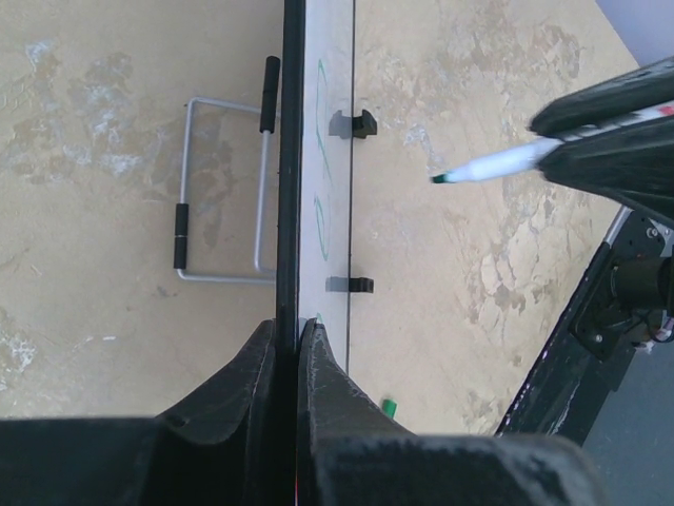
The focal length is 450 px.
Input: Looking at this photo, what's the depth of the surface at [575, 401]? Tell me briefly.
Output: 21.4 inches.
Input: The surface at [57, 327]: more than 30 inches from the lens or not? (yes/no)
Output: No
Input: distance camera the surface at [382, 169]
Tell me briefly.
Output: Around 17.9 inches.
